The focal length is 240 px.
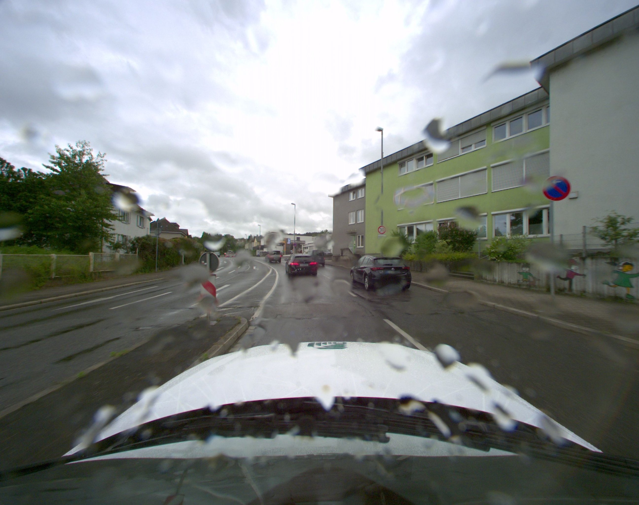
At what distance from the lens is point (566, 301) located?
6.36 m

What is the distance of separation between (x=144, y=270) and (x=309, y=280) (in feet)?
40.3

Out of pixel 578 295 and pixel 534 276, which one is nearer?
pixel 578 295

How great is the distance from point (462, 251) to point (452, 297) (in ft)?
34.0

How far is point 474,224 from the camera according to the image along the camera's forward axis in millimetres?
16822

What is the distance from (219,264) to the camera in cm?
498

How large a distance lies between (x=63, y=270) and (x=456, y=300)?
56.1ft

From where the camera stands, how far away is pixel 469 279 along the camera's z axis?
38.3 feet

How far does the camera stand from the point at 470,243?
16.0 meters

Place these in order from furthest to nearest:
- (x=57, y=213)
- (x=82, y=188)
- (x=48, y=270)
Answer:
(x=82, y=188) > (x=57, y=213) > (x=48, y=270)

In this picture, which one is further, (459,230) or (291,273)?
(459,230)

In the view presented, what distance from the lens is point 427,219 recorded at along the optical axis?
65.7 ft

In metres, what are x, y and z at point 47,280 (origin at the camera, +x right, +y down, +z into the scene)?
(-12.27, 1.29, 10.62)

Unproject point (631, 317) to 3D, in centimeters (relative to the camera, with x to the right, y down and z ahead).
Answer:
(623, 132, 484)

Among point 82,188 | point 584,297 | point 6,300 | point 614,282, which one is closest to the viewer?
point 614,282

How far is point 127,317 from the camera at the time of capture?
6162mm

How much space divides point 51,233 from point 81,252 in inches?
68.3

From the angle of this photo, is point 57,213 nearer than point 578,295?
No

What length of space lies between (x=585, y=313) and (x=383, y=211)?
19.9 meters

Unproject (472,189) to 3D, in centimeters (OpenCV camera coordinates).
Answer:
(1077, -441, 1731)

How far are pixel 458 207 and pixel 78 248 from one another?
25.7 m

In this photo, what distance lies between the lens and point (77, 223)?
14019 millimetres

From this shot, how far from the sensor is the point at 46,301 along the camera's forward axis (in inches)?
331
